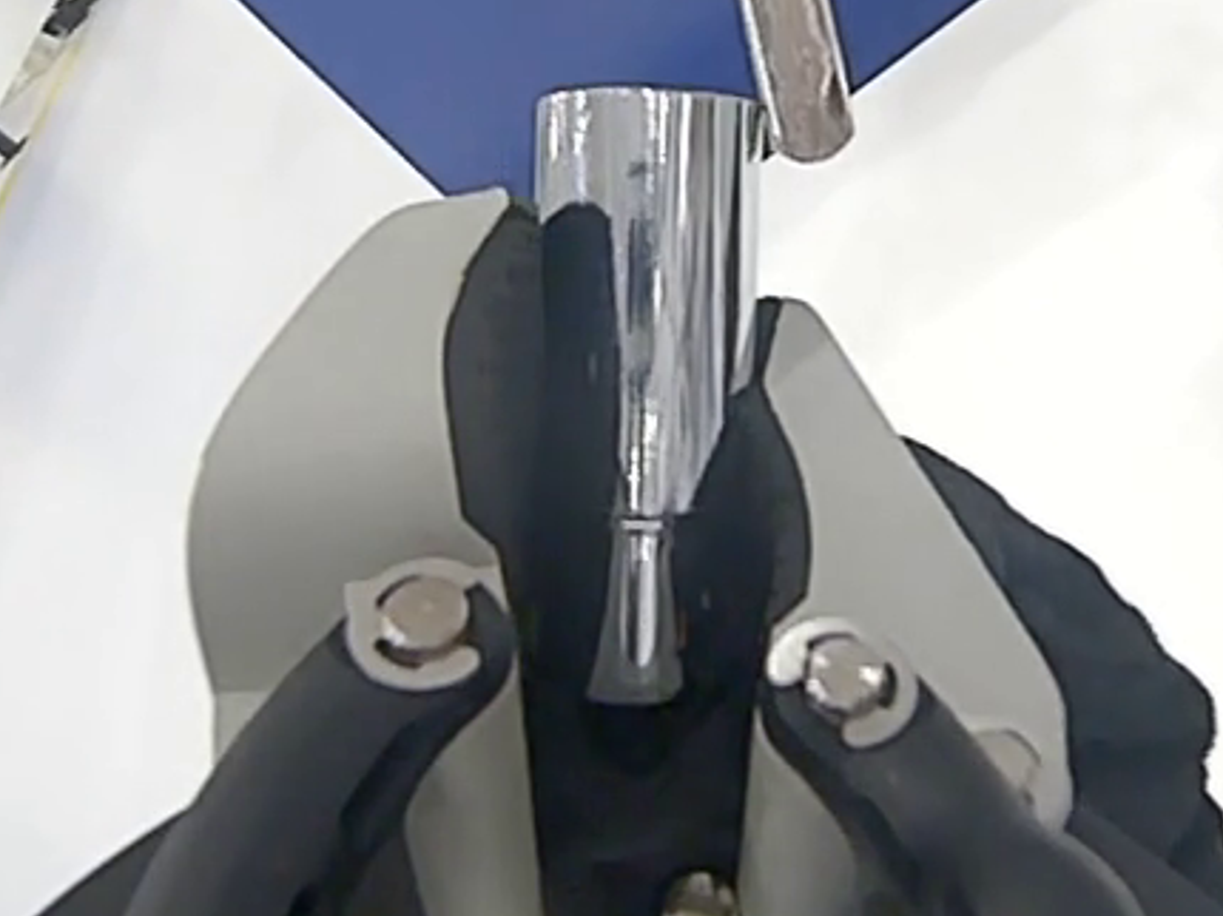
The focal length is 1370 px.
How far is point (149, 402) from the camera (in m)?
2.732
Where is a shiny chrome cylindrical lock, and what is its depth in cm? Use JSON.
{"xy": [666, 169], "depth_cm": 12.1}
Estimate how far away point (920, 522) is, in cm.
11.0
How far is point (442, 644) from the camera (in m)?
0.089
